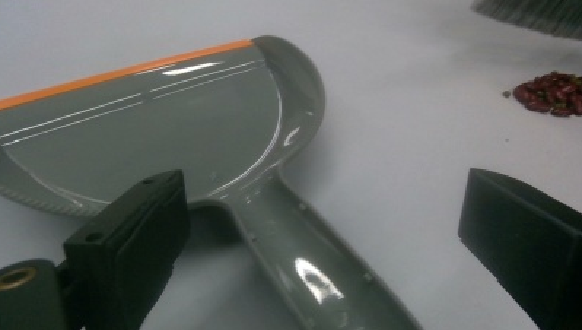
**Question:** Which is nearer to the camera, would you say: the spot at column 531, row 193 or the beans at column 559, row 94?
**Answer:** spot at column 531, row 193

**Question:** Which is nearer to the camera, would you say: the spot at column 149, row 48 or the spot at column 204, row 174?
**Answer:** spot at column 204, row 174

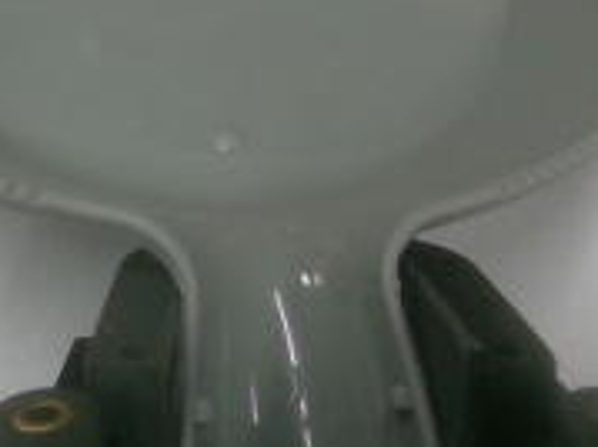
**Question:** Which is nearer to the camera, would you say: the spot at column 48, row 291 or the spot at column 65, row 441?
**Answer:** spot at column 65, row 441

**Question:** Which is nearer to the camera, would you say: the spot at column 395, row 65 or the spot at column 48, row 101?
**Answer:** spot at column 48, row 101

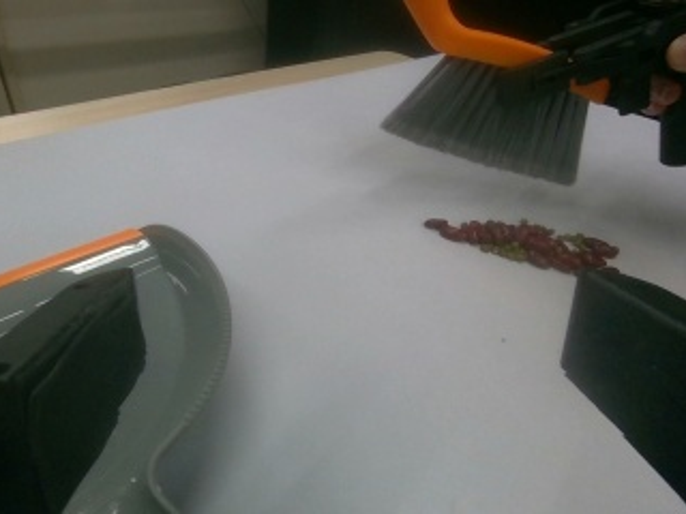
**Question:** Which is nearer to the camera, would you say: the grey bristles at column 494, row 123 or the spot at column 69, row 260?
**Answer:** spot at column 69, row 260

**Question:** Which is nearer to the camera, would you say: the spot at column 532, row 416 or the spot at column 601, row 99?
**Answer:** spot at column 532, row 416

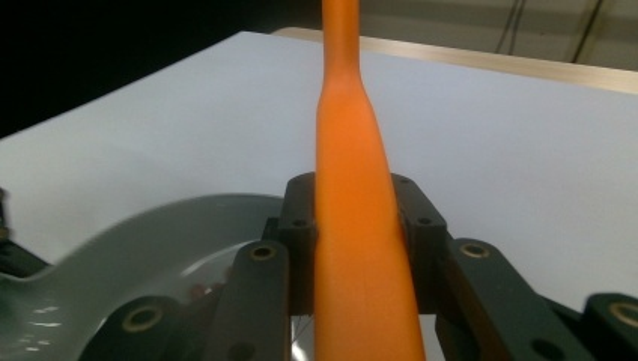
**Question:** Which is nearer to the camera, would you say: the spot at column 628, row 118 or the spot at column 309, row 182?
**Answer:** spot at column 309, row 182

**Question:** Which is nearer to the camera, would you say: the spatula at column 354, row 187 or the pan at column 149, row 226?
**Answer:** spatula

